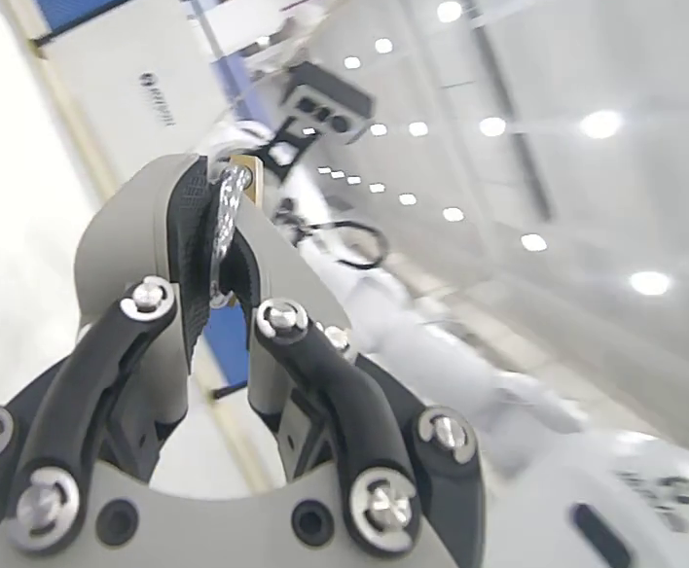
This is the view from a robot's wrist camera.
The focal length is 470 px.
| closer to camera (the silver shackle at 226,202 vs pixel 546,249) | silver shackle at 226,202 |
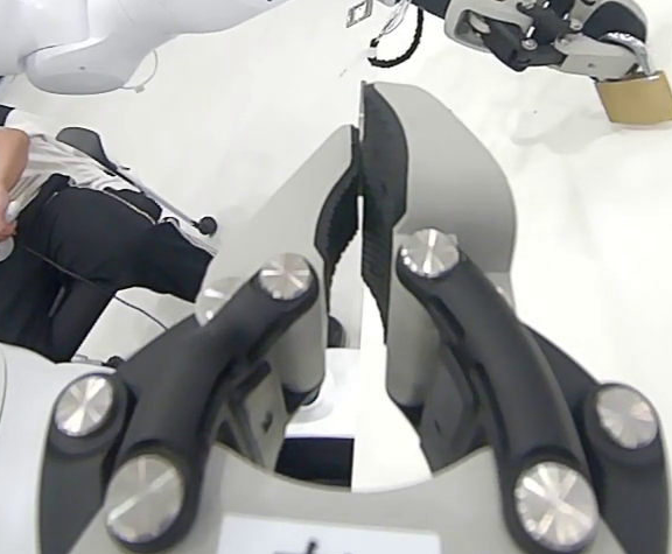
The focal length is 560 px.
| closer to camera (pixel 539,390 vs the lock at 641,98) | pixel 539,390 |
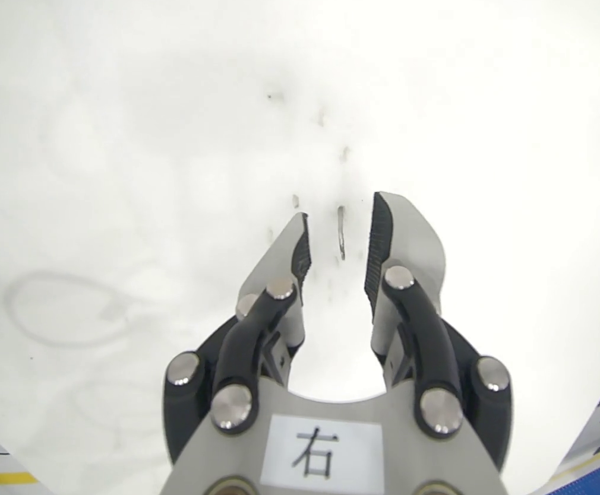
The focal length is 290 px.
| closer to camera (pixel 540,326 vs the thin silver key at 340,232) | thin silver key at 340,232 |
